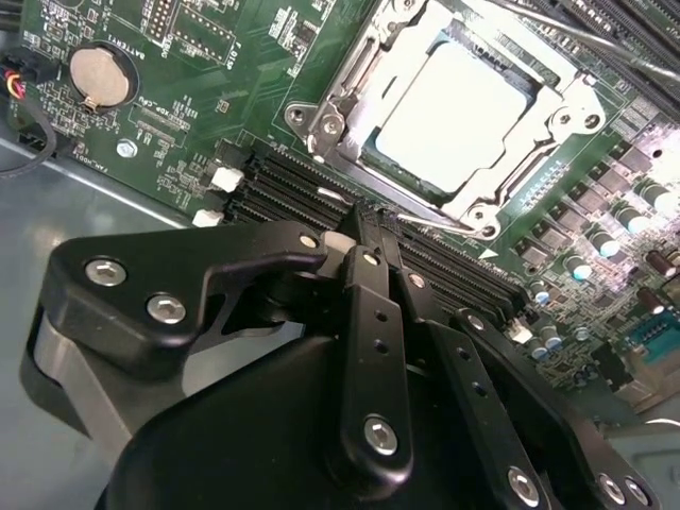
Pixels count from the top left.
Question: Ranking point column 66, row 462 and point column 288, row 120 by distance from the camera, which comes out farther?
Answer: Point column 66, row 462 is the more distant one.

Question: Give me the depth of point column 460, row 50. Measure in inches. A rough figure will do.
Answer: The depth is 5 in.

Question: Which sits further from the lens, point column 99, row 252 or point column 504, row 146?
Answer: Point column 504, row 146, I'd say.

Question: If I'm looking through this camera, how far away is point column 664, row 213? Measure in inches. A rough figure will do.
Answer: Close to 7 in.

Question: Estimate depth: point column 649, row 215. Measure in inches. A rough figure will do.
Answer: 7 in.

